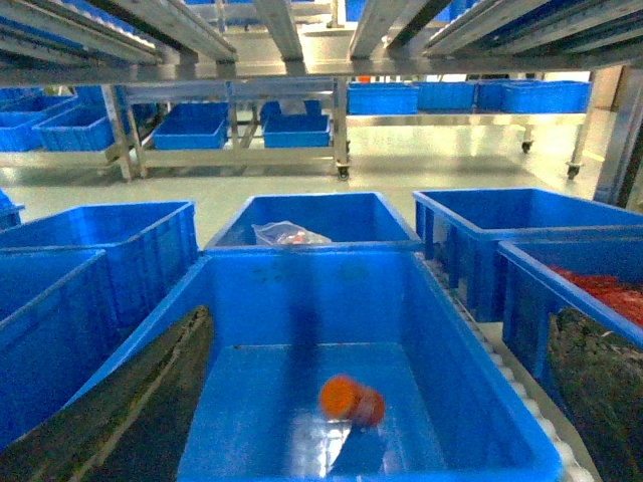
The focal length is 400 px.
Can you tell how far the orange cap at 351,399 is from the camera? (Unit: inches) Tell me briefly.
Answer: Around 18.5 in.
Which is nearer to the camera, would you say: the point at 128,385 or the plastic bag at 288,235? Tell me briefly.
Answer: The point at 128,385 is nearer.
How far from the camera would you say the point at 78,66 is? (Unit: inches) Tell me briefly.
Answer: The depth is 33.4 in.
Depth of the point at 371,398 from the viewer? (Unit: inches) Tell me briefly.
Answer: 18.4 in, roughly.
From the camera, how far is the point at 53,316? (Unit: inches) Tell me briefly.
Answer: I'd estimate 19.2 in.
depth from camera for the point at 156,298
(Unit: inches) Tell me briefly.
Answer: It's about 31.0 in away.
